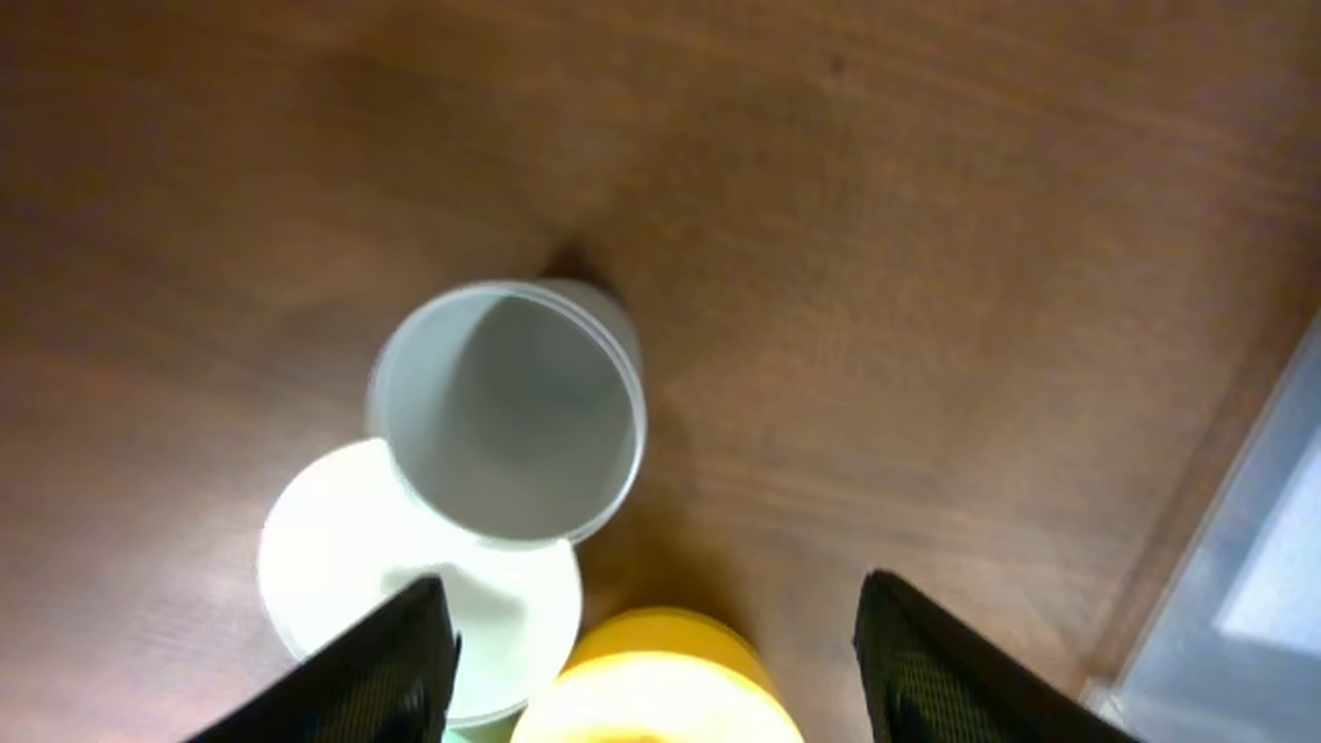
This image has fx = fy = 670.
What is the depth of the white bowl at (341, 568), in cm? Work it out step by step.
Real span ~ 12.6 cm
Edges: (269, 513), (558, 669)
Apparent span = sqrt((558 - 269)**2 + (669 - 513)**2) = 328 px
Distance from the camera = focal length * real span / apparent span = 670 * 12.6 / 328 = 25.7 cm
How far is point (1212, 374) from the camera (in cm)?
25.2
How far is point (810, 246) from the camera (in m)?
0.251
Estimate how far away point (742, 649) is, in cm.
28.4
